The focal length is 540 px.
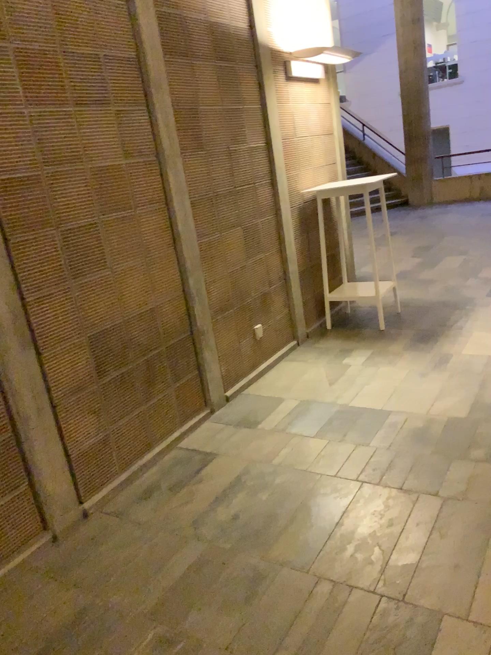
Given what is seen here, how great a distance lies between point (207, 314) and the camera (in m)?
3.39

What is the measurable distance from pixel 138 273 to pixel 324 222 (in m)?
2.46

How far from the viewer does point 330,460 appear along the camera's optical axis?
2689 millimetres

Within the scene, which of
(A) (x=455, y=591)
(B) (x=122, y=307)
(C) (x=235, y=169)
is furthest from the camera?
(C) (x=235, y=169)

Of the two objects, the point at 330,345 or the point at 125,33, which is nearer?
the point at 125,33

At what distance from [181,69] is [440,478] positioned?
2.57 m

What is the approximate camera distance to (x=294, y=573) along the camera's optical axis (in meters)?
2.01

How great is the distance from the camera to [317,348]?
4242mm

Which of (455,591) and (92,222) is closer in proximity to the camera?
(455,591)

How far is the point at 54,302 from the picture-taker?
7.95 feet

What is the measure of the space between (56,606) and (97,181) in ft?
6.02

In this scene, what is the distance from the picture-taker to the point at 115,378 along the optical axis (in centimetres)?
276

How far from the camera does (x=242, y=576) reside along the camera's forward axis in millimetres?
2035

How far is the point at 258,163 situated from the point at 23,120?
195 centimetres

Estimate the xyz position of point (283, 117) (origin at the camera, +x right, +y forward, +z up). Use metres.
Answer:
(0.30, 4.13, 1.54)

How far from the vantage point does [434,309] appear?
15.4ft

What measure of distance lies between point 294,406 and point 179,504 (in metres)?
1.06

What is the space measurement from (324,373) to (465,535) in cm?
178

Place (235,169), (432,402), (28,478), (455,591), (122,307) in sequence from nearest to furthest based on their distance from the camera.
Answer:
(455,591) < (28,478) < (122,307) < (432,402) < (235,169)

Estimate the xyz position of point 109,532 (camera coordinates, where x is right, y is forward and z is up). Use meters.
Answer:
(-0.60, 2.42, -0.94)

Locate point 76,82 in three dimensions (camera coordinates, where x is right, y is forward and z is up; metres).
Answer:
(-0.77, 2.50, 1.10)

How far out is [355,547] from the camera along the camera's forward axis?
6.82ft
